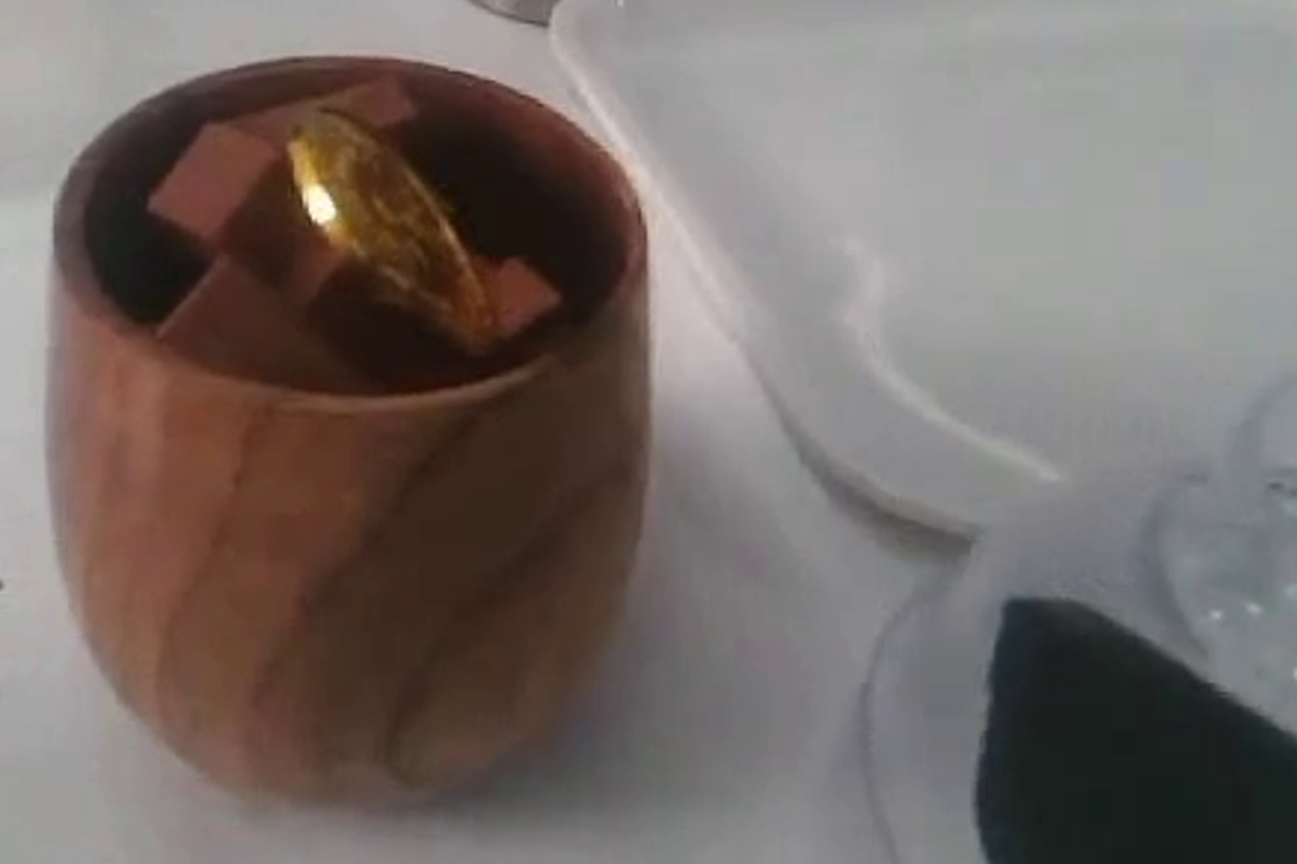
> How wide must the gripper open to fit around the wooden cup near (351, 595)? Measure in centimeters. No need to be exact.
About 7 cm.
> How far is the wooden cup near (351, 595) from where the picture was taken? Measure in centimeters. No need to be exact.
About 15 cm.
